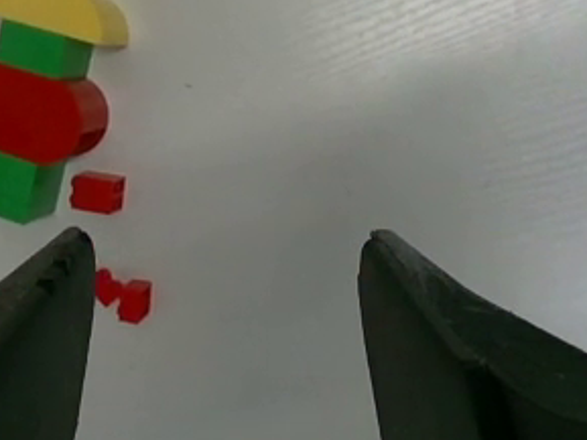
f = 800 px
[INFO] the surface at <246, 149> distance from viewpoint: 35 cm
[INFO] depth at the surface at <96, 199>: 36 cm
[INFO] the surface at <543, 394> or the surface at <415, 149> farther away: The surface at <415, 149>
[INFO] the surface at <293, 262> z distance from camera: 36 cm
